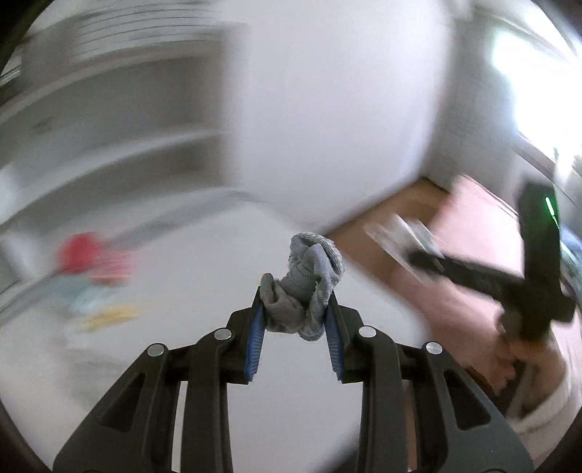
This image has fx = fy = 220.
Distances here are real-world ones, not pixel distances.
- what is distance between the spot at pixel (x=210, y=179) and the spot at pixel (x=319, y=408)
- ~49.7cm
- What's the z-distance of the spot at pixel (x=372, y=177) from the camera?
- ~130.8cm
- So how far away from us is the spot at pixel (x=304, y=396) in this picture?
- ~19.2cm
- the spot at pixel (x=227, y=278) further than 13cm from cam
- yep
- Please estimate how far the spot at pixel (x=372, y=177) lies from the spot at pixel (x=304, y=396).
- ~132.9cm
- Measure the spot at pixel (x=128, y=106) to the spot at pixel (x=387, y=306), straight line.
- ~57.1cm
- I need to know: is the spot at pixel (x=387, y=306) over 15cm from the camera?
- yep
